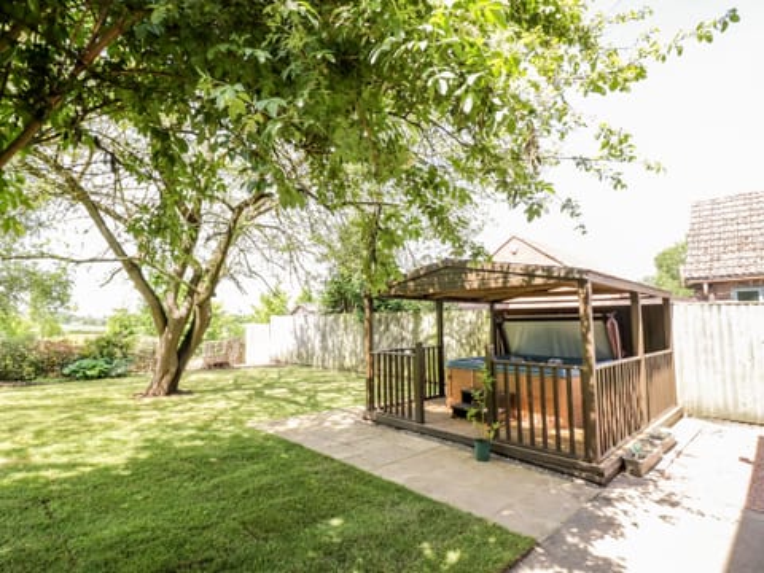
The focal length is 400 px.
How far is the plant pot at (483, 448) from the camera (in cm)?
446.1
